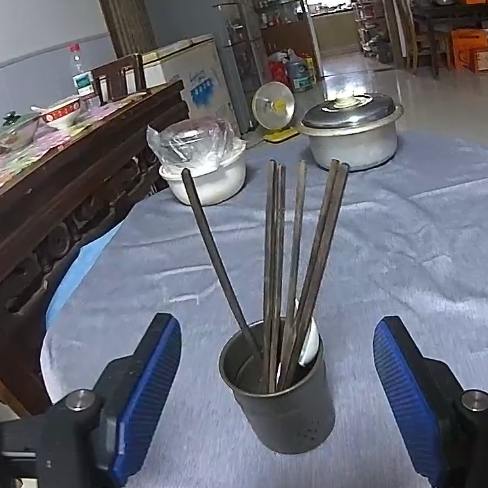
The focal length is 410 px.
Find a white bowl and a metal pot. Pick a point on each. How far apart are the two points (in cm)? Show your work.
White bowl: at (217, 186), depth: about 77.0 cm
Metal pot: at (352, 129), depth: about 71.7 cm
Difference in the image plane: about 27.0 cm
Depth difference = 77.0 - 71.7 = 5.3 cm
Distance = sqrt(difference in the image plane^2 + depth difference^2) = sqrt(27.0^2 + 5.3^2) = 27.5 cm
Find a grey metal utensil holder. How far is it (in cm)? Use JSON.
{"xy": [293, 420], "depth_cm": 27.7}
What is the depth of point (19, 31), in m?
1.649
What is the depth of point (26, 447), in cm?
6.5
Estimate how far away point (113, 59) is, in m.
2.539
